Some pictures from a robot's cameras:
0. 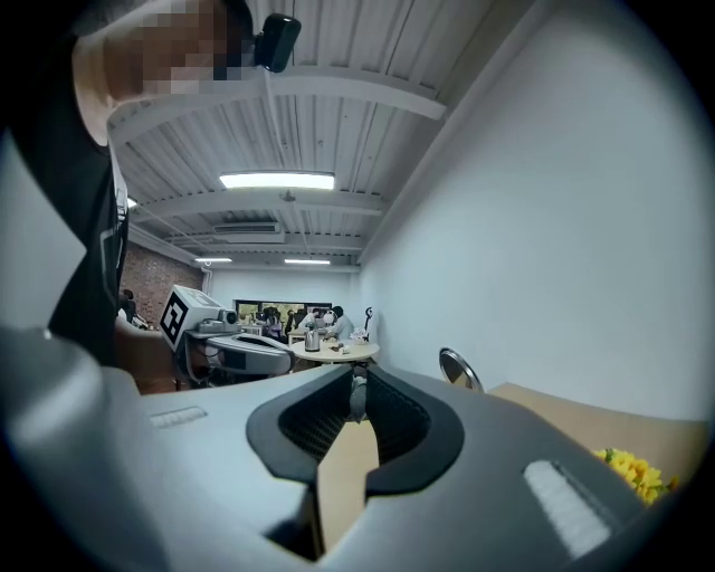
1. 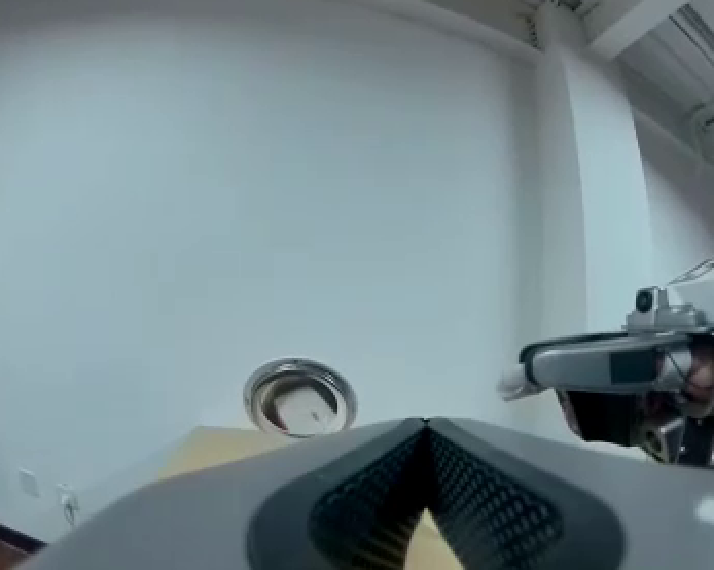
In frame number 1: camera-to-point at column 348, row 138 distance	1.1 m
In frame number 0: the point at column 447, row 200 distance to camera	1.2 m
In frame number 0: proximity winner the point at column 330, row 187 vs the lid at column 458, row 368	the lid at column 458, row 368
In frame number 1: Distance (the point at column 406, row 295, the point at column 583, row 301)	0.7 m
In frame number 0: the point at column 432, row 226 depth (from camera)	1.4 m
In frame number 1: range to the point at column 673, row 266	1.3 m
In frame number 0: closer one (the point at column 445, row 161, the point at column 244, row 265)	the point at column 445, row 161
